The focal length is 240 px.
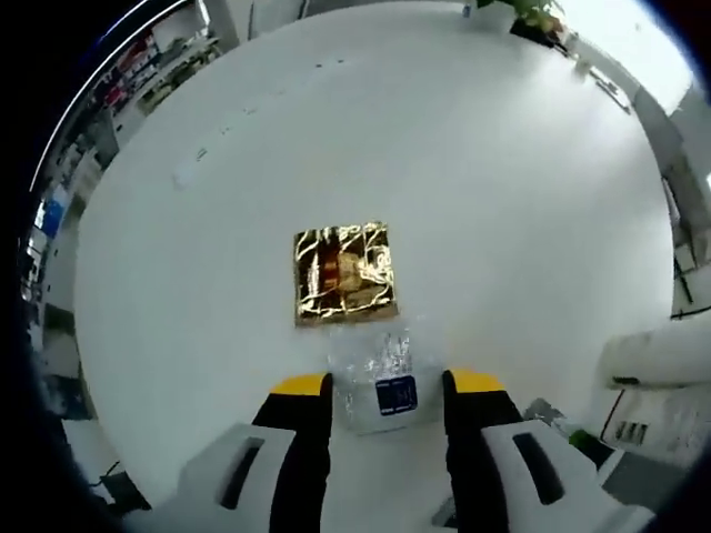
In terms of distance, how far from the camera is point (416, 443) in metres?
0.115

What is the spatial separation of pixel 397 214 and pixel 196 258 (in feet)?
0.550

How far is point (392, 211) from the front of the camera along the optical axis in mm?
157

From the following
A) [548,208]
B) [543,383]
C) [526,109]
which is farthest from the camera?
[526,109]

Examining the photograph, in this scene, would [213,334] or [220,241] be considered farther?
[220,241]

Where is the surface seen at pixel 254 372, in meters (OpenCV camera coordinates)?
(-0.081, 0.066, 0.130)

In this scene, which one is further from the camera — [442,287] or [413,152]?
[413,152]

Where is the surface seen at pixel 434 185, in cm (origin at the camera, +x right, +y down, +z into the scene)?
(4.2, -6.4, 16.2)

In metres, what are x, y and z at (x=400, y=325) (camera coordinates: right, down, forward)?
(0.013, 0.032, 0.136)

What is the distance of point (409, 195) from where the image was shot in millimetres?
160

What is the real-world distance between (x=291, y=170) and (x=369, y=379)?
166 millimetres

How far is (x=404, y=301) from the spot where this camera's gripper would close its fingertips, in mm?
41

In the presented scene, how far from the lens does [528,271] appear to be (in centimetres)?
14.2

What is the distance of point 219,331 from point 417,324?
138 mm

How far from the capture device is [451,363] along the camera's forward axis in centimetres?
12.9

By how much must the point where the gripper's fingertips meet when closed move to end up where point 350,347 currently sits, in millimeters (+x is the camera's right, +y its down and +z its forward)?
(-14, -6, 10)

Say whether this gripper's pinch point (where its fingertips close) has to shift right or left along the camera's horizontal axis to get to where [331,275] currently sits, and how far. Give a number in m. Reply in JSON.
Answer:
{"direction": "left", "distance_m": 0.026}

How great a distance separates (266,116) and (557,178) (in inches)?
12.35

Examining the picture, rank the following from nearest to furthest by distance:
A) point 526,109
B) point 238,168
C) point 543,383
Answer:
point 543,383, point 238,168, point 526,109

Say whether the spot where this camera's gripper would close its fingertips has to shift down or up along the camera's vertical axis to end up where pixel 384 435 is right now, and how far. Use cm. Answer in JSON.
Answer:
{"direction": "down", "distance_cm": 4.8}

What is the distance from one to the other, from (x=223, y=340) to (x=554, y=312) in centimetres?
23.8

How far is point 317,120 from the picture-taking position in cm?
18.9

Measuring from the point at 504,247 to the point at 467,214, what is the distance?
0.035 meters

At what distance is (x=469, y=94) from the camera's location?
20.1 centimetres

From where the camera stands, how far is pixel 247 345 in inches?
5.30

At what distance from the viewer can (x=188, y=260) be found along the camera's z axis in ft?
0.504

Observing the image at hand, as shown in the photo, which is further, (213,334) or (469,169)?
(469,169)
